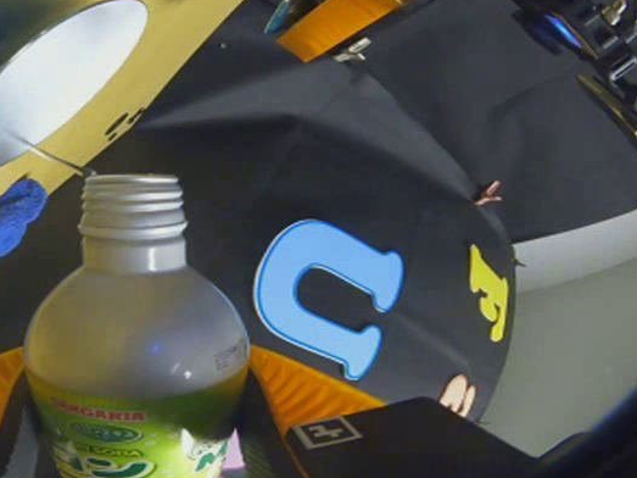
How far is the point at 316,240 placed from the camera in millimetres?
667

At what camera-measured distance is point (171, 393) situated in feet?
0.274

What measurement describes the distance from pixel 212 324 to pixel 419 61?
704mm

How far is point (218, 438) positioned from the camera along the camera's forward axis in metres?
0.106

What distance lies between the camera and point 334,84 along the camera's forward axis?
0.624 m

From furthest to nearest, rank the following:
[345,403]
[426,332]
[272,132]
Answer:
1. [426,332]
2. [272,132]
3. [345,403]

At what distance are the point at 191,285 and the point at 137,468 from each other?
0.067 m

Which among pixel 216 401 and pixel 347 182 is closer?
pixel 216 401

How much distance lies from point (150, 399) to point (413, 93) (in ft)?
2.265

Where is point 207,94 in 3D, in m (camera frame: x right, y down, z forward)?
(-0.170, -0.272, 0.586)

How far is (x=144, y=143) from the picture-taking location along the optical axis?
0.577 metres

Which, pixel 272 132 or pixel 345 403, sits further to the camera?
pixel 272 132

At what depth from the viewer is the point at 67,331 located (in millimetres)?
77

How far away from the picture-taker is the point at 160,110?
1.885ft

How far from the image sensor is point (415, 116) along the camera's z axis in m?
0.657

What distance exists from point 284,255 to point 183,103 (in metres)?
0.331

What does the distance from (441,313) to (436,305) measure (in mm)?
24

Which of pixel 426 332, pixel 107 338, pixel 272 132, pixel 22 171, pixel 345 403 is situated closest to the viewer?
pixel 107 338

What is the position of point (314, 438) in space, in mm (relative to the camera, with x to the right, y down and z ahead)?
(5, 53, 83)

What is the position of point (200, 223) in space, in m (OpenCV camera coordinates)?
(-0.191, -0.028, 0.607)

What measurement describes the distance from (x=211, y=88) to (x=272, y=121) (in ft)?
0.394

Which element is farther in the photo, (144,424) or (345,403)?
(345,403)

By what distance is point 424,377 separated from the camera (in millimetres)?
739
